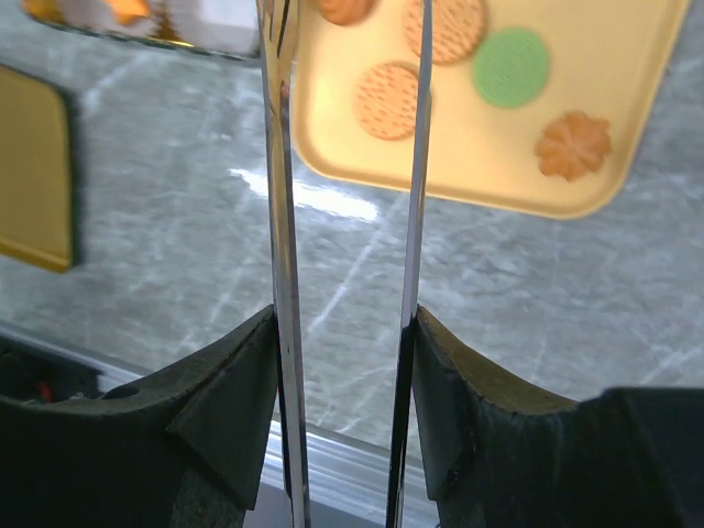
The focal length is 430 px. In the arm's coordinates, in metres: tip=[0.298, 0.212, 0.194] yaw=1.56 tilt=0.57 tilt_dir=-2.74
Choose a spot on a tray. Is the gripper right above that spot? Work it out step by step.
Tray: at (35, 145)
Going straight down, the gripper lands at: (417, 203)
Gap right in the image ≈ -0.337 m
Gap up in the image ≈ 0.034 m
Image right, in the arm's axes = (cos(yaw), sin(yaw)) = (cos(1.56), sin(1.56)) = (0.011, 1.000)
Image up, in the arm's axes = (-sin(yaw), cos(yaw)) = (-1.000, 0.011)
Move = gap right · image right + gap up · image up = -0.337 · (0.011, 1.000) + 0.034 · (-1.000, 0.011) = (-0.038, -0.337) m
New position = tip + move = (0.298, 0.212) + (-0.038, -0.337) = (0.260, -0.125) m
Length of the move = √((-0.038)² + (-0.337)²) = 0.339 m
Lined up (within 0.02 m)? 0.339 ≥ 0.02, so no
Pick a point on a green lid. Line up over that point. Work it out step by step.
Green lid: at (512, 61)
Going straight down, the gripper lands at: (417, 203)
Gap right in the image ≈ 0.055 m
Gap up in the image ≈ 0.092 m
Image right, in the arm's axes = (cos(yaw), sin(yaw)) = (cos(1.56), sin(1.56)) = (0.011, 1.000)
Image up, in the arm's axes = (-sin(yaw), cos(yaw)) = (-1.000, 0.011)
Move = gap right · image right + gap up · image up = 0.055 · (0.011, 1.000) + 0.092 · (-1.000, 0.011) = (-0.091, 0.056) m
New position = tip + move = (0.298, 0.212) + (-0.091, 0.056) = (0.207, 0.268) m
Length of the move = √((-0.091)² + 0.056²) = 0.107 m
Lined up already (within 0.02 m)? 0.107 ≥ 0.02, so no
